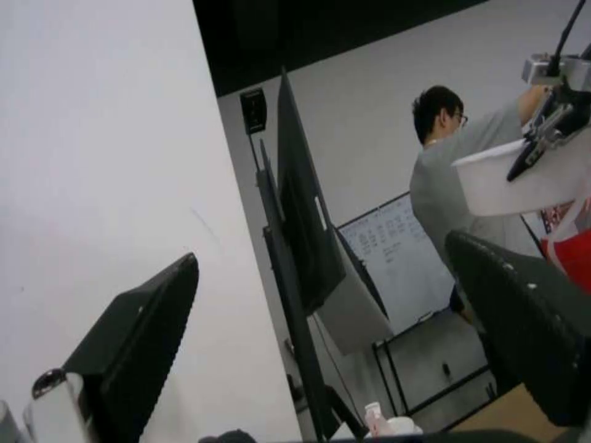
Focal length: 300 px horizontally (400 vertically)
In this image, the depth of pixel (329, 178) is roughly 10.8 ft.
The z-distance from the camera to pixel (422, 167) is 4.3 ft.
Looking at pixel (357, 231) and pixel (471, 26), what sits nearer the lens is pixel (357, 231).
Relative to the camera, pixel (505, 32) sits at a depth of 12.7 ft.
